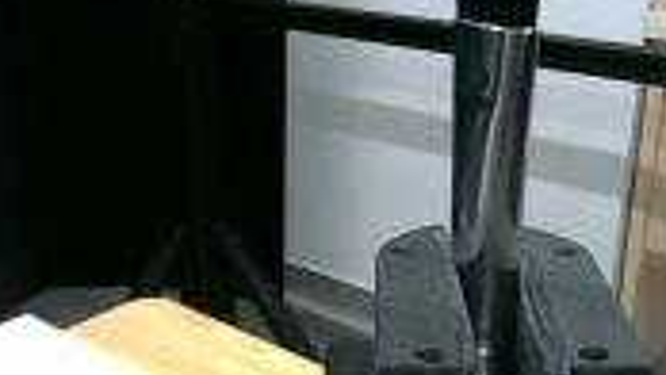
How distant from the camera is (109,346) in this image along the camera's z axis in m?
0.564

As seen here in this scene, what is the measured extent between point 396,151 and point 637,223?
1.646ft

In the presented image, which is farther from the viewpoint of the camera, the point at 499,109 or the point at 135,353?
the point at 135,353

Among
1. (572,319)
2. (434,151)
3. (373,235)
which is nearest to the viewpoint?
(572,319)

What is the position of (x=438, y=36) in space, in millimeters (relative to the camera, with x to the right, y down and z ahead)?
(147, -206, 1151)

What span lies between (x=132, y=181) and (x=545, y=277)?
1.620 meters

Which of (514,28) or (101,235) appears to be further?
(101,235)

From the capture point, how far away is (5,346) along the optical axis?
52.7 cm

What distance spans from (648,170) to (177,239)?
87.1cm

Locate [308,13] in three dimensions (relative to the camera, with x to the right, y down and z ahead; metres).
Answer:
(-0.035, -0.266, 1.313)

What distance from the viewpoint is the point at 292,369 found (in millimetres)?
534

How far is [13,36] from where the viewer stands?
1.447 m

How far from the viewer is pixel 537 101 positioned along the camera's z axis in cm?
141.3

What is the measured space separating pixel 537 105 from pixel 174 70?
64.6 centimetres

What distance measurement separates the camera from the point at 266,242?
1716 millimetres

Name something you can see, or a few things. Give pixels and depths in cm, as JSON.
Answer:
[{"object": "makeup brush", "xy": [499, 78], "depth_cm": 8.8}]

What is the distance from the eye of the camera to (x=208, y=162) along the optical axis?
1587 millimetres

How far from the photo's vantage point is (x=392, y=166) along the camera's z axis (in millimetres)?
1673
